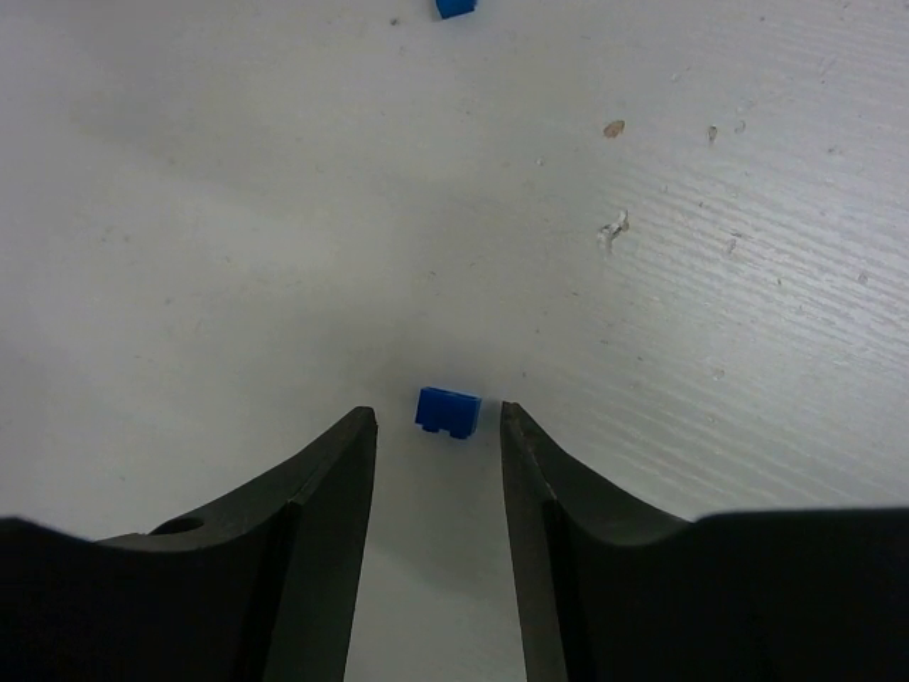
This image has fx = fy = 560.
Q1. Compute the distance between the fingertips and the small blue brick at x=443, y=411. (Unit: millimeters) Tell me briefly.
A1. Roughly 4 mm.

